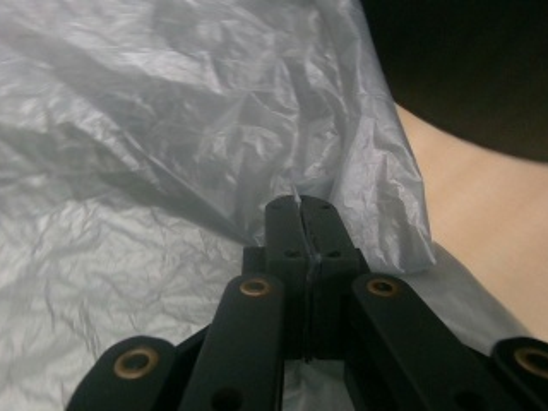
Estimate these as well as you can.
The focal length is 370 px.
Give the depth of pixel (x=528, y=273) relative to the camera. 123 mm
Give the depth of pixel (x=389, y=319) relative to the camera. 64 mm
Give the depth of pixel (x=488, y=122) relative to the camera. 140 mm
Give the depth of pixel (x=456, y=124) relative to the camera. 146 mm
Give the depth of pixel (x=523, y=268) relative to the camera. 123 mm
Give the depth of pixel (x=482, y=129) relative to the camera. 142 mm
